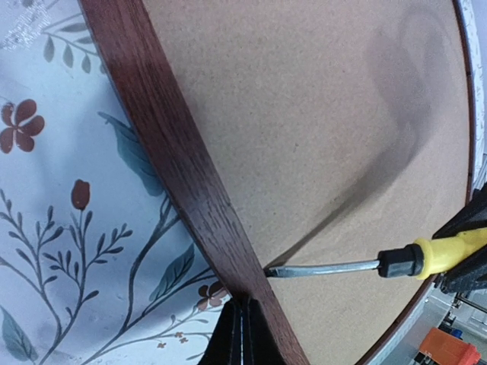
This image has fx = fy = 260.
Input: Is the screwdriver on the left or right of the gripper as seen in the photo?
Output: Right
